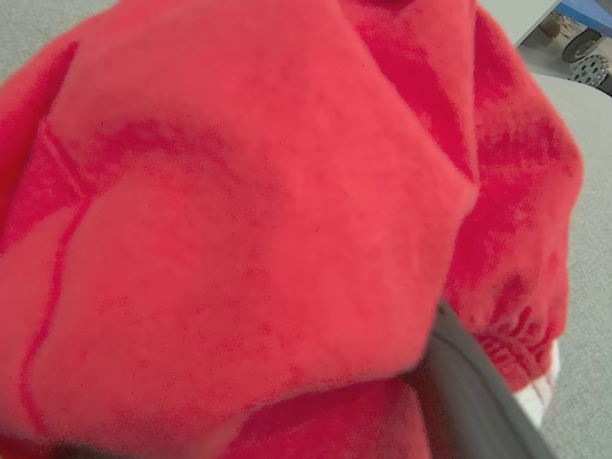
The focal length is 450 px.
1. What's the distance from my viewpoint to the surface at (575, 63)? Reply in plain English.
By my estimate, the surface at (575, 63) is 2.27 metres from the camera.
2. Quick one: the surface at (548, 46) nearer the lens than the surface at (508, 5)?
No
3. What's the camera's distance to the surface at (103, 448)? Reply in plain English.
The surface at (103, 448) sits 0.06 metres from the camera.
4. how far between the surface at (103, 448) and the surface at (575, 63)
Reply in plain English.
Between the surface at (103, 448) and the surface at (575, 63), the distance is 2.75 metres.
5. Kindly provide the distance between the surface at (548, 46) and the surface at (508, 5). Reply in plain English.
The distance from the surface at (548, 46) to the surface at (508, 5) is 1.67 metres.
